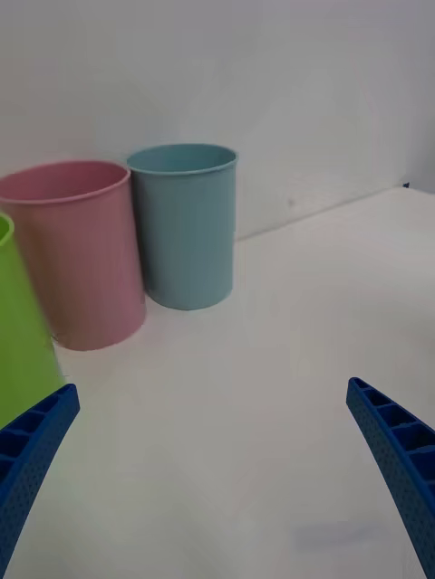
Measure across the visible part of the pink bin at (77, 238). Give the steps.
Actual size ≈ 26.5 cm
Edges: (62, 163), (83, 349)
Size in pixels = sqrt((83 - 62)^2 + (349 - 163)^2) = 187 px
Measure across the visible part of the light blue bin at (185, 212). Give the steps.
Actual size ≈ 26.5 cm
Edges: (182, 144), (182, 308)
Size in pixels = 308 - 144 = 164 px
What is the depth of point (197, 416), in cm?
40.9
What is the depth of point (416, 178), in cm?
103.8
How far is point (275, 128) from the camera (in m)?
0.685
